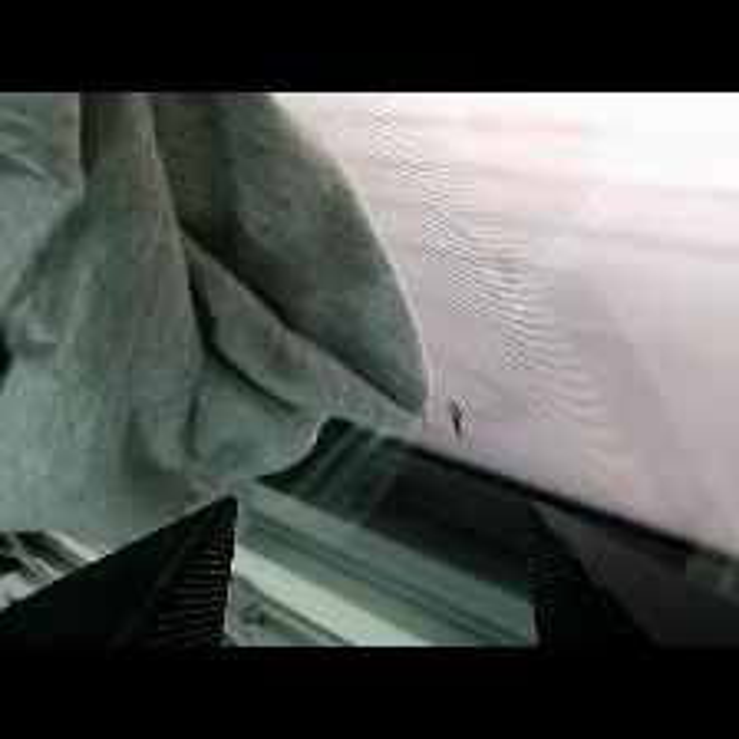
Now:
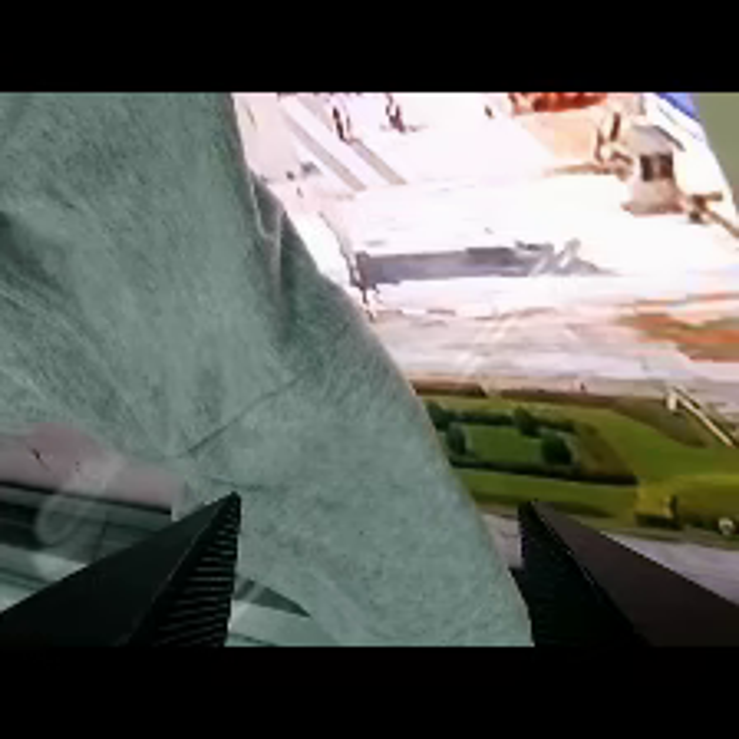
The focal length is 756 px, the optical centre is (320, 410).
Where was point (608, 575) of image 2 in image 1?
on the gripper
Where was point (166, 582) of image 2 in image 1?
on the gripper
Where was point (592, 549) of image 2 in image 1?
on the gripper
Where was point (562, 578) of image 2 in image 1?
on the gripper
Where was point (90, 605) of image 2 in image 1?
on the gripper
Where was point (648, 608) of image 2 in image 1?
on the gripper
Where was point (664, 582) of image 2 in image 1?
on the gripper
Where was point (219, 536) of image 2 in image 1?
on the gripper
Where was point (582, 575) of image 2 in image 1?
on the gripper
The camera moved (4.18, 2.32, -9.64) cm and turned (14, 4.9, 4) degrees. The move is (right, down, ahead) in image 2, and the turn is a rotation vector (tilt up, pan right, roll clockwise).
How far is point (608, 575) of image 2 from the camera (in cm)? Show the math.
Same point in image 1: it moves with the camera, so can't triangulate
Depth ≈ 12.4 cm
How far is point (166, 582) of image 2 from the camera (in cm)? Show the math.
Same point in image 1: it moves with the camera, so can't triangulate
Depth ≈ 12.5 cm
